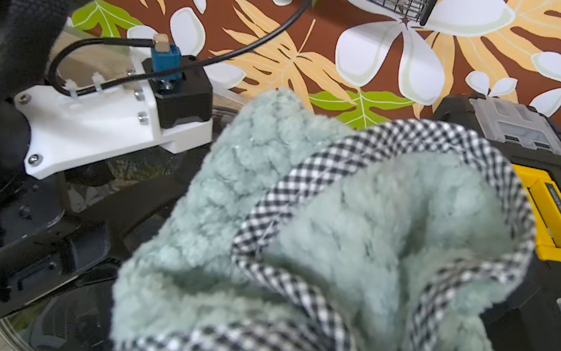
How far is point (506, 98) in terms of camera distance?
0.477 metres

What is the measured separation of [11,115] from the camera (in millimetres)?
195

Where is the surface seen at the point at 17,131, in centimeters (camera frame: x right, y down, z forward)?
(-12.2, -2.0, 19.6)

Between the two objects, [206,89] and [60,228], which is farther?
[206,89]

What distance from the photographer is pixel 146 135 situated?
21.2cm

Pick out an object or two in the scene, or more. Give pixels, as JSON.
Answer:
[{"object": "cloth", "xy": [344, 230]}]

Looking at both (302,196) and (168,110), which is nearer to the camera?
(302,196)

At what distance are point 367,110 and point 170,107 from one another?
0.444m

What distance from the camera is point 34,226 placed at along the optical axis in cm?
19.1

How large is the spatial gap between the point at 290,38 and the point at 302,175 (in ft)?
1.756

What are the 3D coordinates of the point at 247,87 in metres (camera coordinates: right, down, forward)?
(-0.055, -0.156, 0.669)

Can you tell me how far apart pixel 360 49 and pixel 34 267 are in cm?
47.0

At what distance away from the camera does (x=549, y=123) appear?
1.371 feet

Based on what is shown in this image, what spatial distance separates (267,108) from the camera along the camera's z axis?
0.099 meters

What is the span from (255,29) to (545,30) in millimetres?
442

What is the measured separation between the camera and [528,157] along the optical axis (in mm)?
363

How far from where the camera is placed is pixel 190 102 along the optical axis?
0.726 feet

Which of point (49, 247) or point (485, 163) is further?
point (49, 247)
